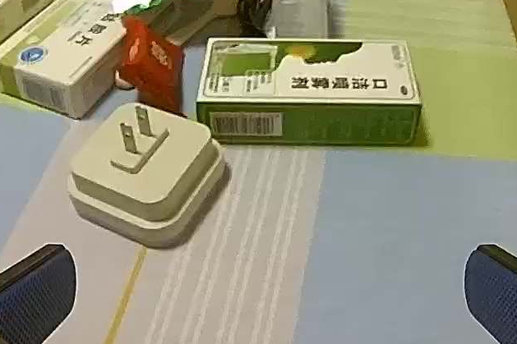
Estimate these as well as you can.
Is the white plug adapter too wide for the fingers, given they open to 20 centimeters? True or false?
false
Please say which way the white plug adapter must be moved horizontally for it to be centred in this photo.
right
